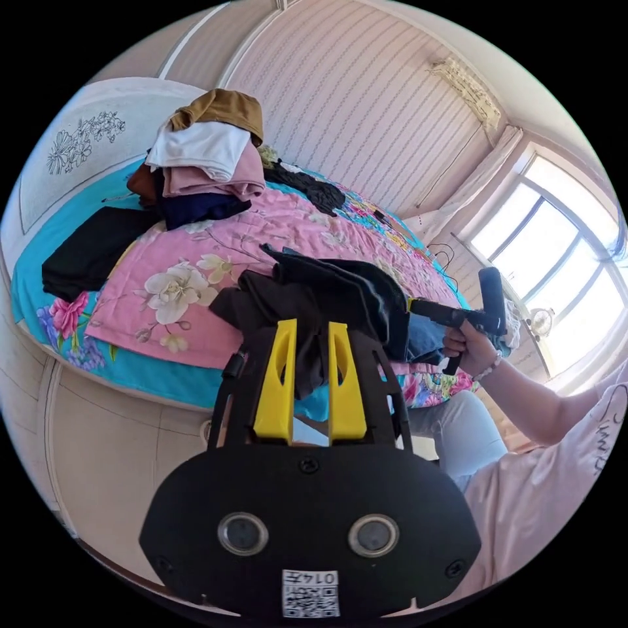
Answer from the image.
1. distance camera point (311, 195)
Roughly 0.968 m.
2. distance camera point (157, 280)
Roughly 0.283 m.
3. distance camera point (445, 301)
Roughly 1.003 m.
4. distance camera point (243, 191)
Roughly 0.414 m.
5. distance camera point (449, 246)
Roughly 2.035 m.
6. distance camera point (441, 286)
Roughly 1.171 m.
